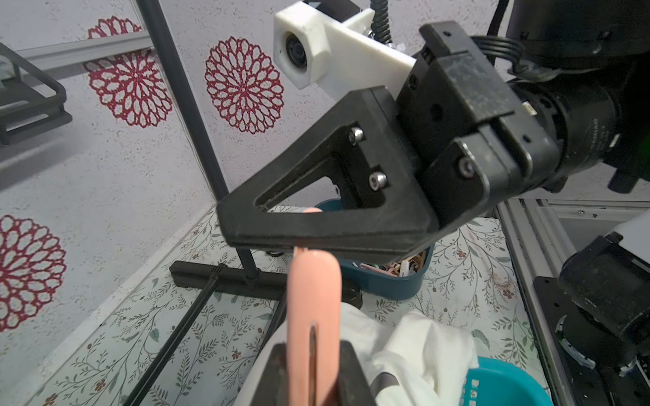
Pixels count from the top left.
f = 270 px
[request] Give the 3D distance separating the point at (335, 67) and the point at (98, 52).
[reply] ~59.7 cm
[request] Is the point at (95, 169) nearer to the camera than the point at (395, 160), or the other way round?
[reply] The point at (395, 160)
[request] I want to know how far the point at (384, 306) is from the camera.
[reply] ~44.6 cm
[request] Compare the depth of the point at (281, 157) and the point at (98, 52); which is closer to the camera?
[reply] The point at (281, 157)
